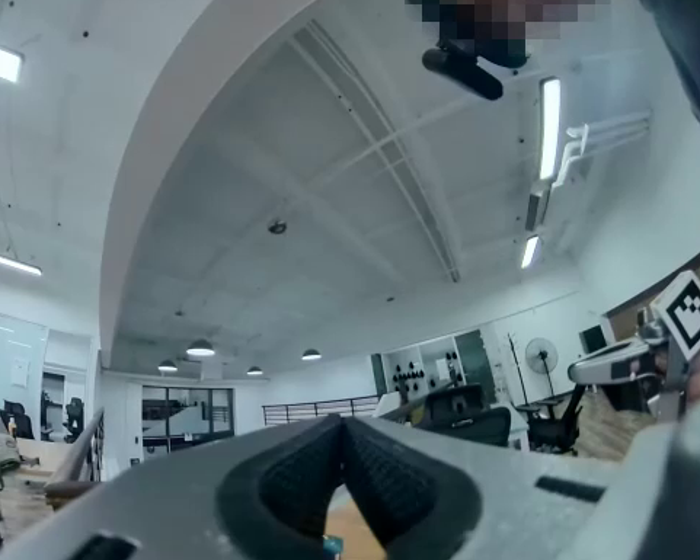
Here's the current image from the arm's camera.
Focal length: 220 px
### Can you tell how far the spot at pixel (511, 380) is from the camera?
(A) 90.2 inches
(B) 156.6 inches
B

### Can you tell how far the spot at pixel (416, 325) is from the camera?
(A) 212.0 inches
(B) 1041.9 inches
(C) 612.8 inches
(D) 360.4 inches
A

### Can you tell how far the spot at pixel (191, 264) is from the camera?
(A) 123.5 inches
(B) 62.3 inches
A

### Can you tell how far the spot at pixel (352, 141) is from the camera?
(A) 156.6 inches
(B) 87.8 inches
B

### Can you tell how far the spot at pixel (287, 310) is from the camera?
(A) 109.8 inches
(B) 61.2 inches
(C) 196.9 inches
C

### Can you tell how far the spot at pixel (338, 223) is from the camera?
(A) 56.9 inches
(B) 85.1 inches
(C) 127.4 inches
C

